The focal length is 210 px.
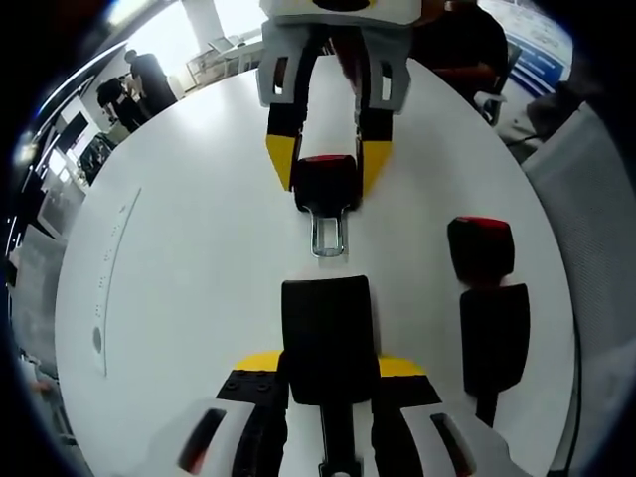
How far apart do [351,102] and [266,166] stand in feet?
0.517

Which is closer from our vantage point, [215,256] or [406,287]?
[406,287]

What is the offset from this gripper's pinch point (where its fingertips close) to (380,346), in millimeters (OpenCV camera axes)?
(31, 2, 11)

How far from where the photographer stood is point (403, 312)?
13.3 centimetres

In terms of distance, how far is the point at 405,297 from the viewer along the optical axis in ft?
0.448

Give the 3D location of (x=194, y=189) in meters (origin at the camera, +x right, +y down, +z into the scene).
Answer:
(-0.153, -0.074, 0.199)

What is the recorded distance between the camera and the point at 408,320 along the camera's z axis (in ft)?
0.428

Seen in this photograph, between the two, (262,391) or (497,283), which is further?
(497,283)

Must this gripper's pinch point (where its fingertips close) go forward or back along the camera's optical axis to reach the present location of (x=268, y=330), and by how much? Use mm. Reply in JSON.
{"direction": "forward", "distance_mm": 21}

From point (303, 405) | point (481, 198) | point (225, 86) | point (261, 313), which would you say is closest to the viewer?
point (303, 405)

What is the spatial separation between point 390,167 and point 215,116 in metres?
0.311

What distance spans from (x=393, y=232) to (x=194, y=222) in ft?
0.612

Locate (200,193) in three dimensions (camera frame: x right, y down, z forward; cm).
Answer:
(-14.0, -6.7, 19.5)

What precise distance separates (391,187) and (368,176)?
0.103ft

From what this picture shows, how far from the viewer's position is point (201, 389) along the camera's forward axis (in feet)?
0.395

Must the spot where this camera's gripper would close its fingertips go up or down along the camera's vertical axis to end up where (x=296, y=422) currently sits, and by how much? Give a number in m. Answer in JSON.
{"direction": "down", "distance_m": 0.058}

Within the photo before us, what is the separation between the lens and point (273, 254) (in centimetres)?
15.8

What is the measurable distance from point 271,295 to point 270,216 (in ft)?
0.221

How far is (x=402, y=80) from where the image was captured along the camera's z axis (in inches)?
3.92

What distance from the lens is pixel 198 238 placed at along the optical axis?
17.2 centimetres

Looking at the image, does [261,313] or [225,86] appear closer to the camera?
[261,313]

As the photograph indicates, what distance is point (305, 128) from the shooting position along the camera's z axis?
0.216 metres

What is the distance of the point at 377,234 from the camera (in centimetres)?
15.7

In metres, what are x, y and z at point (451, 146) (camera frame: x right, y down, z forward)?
(0.144, -0.124, 0.191)

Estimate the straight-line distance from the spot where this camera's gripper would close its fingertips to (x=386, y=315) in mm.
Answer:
44

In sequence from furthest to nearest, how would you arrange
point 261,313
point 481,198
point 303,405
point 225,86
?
point 225,86 → point 481,198 → point 261,313 → point 303,405

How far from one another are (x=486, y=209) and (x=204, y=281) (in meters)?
0.264
